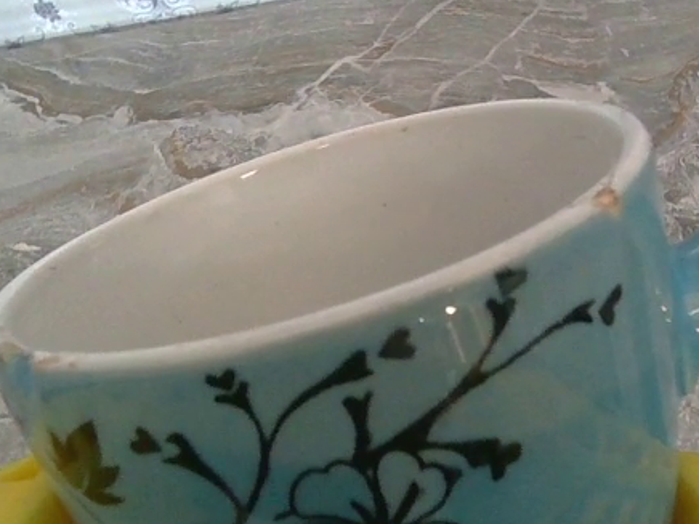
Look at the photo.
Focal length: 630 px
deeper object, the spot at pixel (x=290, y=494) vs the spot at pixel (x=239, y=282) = spot at pixel (x=239, y=282)
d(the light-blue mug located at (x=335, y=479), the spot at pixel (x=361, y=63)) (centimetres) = 23.8
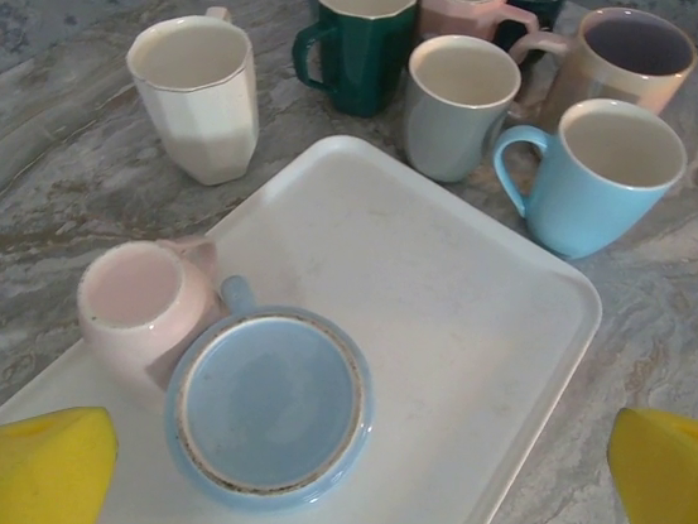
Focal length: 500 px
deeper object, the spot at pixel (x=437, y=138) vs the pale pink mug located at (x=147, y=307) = spot at pixel (x=437, y=138)
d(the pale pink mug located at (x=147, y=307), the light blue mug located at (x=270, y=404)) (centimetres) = 7.8
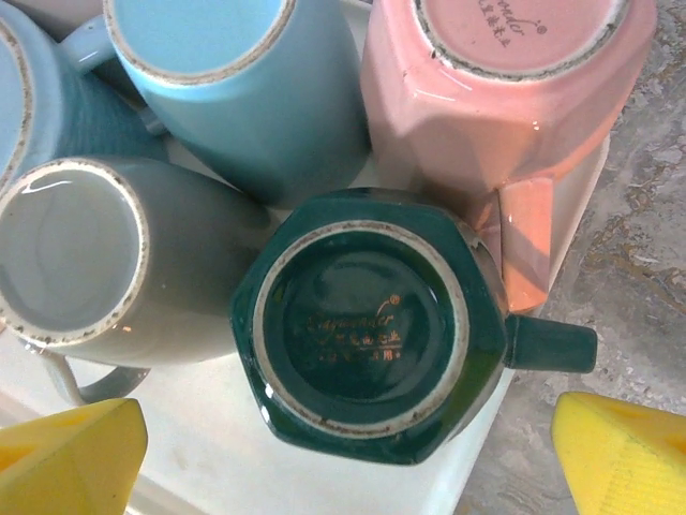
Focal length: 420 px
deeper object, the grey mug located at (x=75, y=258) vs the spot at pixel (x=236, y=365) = spot at pixel (x=236, y=365)
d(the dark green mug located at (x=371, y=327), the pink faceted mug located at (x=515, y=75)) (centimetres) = 6.4
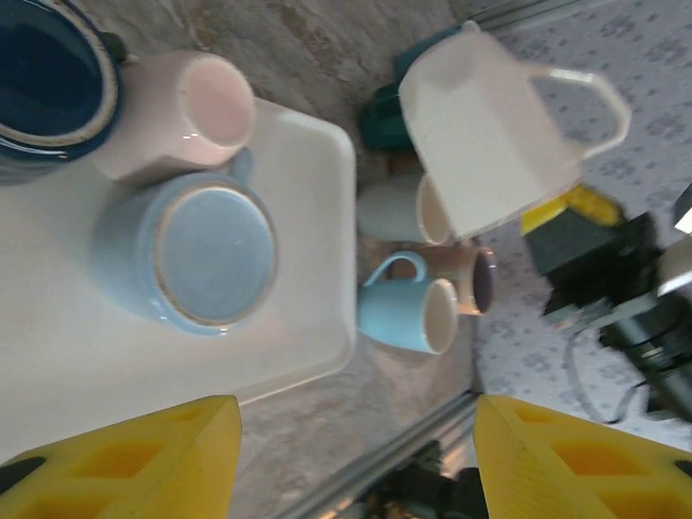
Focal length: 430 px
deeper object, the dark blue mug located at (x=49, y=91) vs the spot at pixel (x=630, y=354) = spot at pixel (x=630, y=354)
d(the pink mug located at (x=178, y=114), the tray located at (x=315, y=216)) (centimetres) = 23.6
